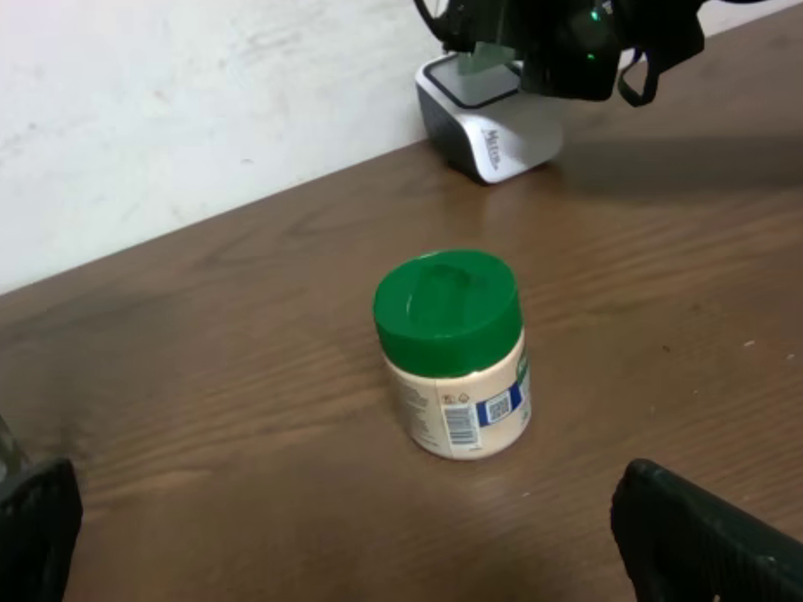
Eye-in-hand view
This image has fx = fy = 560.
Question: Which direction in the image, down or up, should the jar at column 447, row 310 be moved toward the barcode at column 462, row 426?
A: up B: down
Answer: B: down

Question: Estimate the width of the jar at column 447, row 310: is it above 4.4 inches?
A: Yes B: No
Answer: B: No

